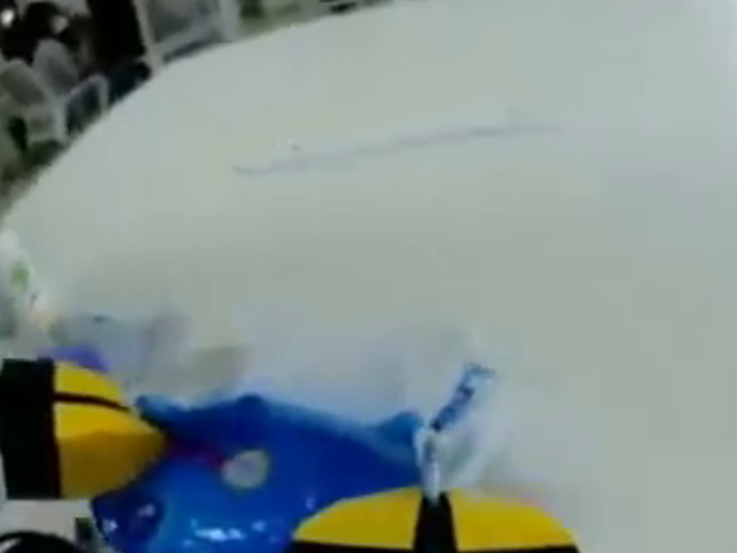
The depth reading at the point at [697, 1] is 593 mm.
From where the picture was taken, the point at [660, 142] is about 350 mm away.
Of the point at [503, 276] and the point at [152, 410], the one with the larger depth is the point at [503, 276].
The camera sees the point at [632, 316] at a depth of 244 mm.
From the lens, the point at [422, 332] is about 280 mm away.
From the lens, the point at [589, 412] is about 214 mm away.
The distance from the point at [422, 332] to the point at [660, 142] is 239 mm.
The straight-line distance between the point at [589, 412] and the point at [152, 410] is 177 mm.
